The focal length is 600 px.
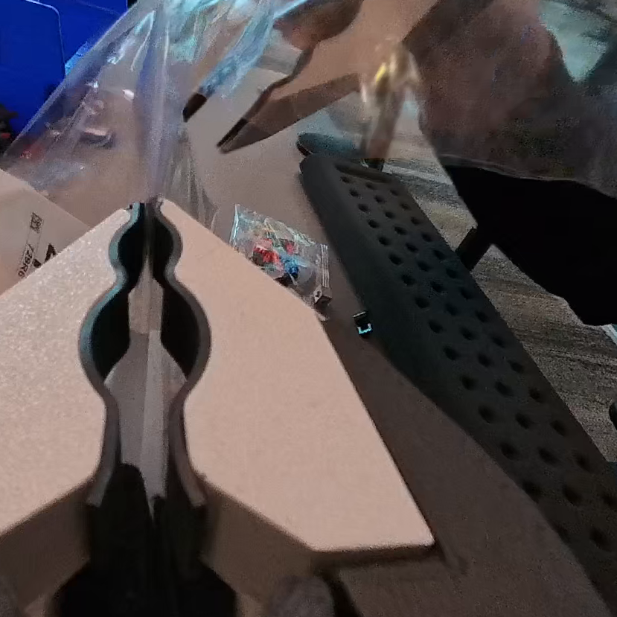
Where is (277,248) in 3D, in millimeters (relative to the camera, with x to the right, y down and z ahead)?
(-26, -44, 430)

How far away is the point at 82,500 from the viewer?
2.60 inches

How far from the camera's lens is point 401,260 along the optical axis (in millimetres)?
451

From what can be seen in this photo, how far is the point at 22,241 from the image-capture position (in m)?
0.159

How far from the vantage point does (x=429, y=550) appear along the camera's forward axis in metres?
0.071

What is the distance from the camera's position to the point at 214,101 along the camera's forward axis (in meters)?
0.586

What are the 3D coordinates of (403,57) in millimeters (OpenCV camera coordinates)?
(25, -74, 184)

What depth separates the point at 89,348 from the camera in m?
0.088

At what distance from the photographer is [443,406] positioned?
357mm

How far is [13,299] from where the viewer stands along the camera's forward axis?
0.090m

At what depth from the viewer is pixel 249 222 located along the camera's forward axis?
44.3 cm
